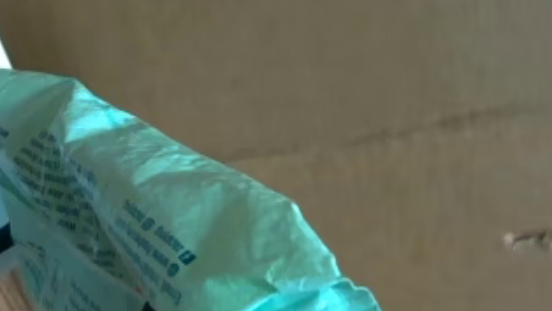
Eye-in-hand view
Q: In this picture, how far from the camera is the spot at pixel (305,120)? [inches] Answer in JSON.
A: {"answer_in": 7.7}
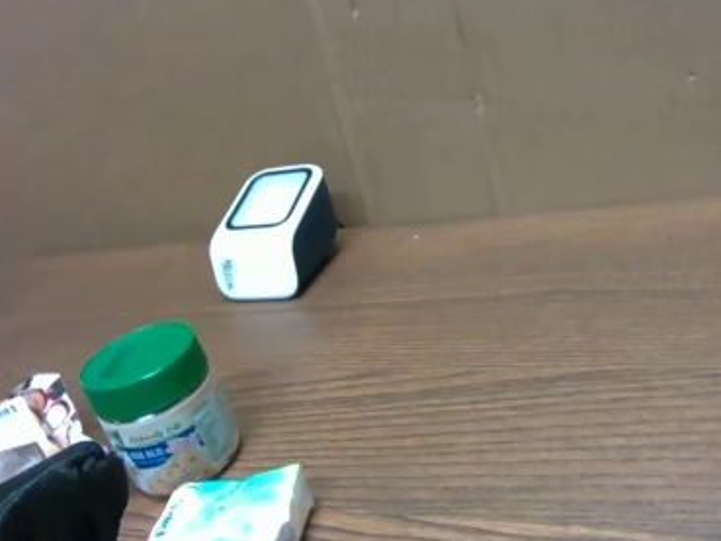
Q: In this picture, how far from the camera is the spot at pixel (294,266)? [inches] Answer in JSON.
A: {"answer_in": 22.7}
